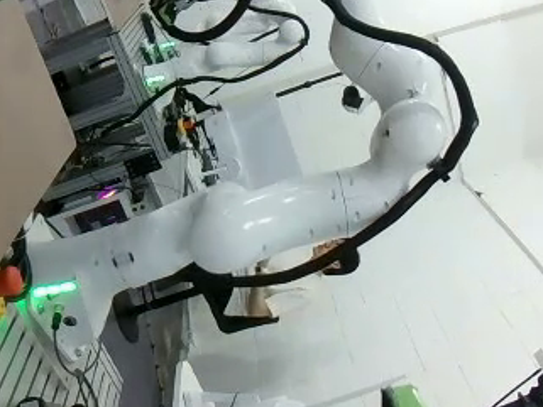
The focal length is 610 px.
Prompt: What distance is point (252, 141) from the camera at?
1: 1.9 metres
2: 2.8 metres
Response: 2

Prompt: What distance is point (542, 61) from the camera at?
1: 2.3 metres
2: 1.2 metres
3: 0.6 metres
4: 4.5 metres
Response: 4

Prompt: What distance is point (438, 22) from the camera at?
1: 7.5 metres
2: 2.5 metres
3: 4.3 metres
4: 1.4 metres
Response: 3

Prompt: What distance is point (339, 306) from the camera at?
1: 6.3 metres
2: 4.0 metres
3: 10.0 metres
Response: 2

